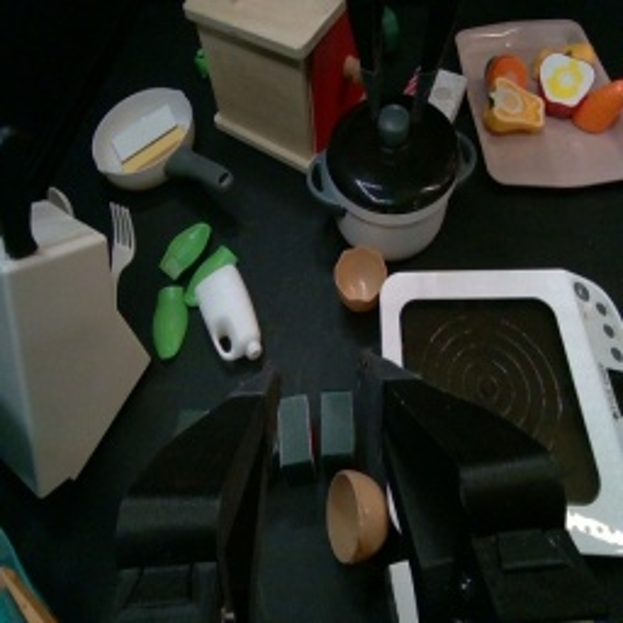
Operator: Can u tell how long the pot lid is
Reply in plain English.
Robot: At full length, the pot lid measures close to 4.0 inches.
Operator: How far is the pot lid from me, looking through this camera? Reply in plain English.
Robot: The estimated depth of the pot lid from the camera is 11.5 inches.
